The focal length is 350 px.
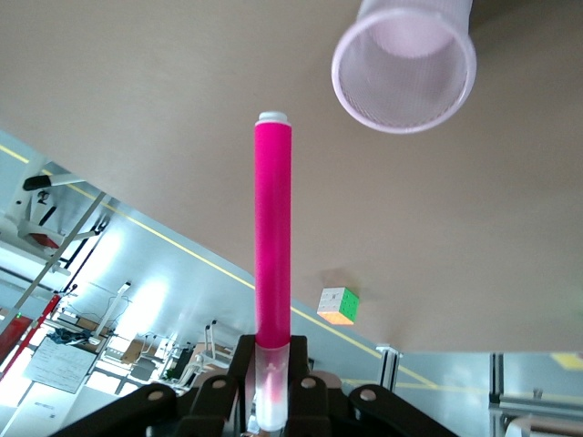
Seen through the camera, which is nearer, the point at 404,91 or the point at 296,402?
the point at 296,402

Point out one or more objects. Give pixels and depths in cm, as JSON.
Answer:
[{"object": "pink cup", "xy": [405, 68], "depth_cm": 28.5}, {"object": "pink marker", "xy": [272, 238], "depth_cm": 13.9}]

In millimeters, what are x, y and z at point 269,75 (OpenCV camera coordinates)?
(-26, -152, 363)

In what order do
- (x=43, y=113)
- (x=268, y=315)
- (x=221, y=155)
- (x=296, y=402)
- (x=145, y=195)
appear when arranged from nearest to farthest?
(x=296, y=402)
(x=268, y=315)
(x=221, y=155)
(x=43, y=113)
(x=145, y=195)

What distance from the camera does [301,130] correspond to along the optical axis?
41.5 cm

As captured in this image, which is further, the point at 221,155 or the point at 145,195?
the point at 145,195

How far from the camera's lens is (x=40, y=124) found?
1.858ft

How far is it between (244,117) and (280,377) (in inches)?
13.43

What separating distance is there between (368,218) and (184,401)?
0.439 meters

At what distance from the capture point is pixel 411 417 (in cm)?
9.9

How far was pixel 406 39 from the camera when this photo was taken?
0.909 feet

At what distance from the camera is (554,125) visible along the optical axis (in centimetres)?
31.9

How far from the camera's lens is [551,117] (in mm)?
314

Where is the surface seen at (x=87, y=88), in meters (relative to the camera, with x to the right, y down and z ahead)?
(-0.272, -0.176, 0.460)

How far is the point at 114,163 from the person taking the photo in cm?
60.0

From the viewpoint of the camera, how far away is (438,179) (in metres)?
0.418

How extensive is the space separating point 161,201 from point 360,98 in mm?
511

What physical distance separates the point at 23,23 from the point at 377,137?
1.383ft
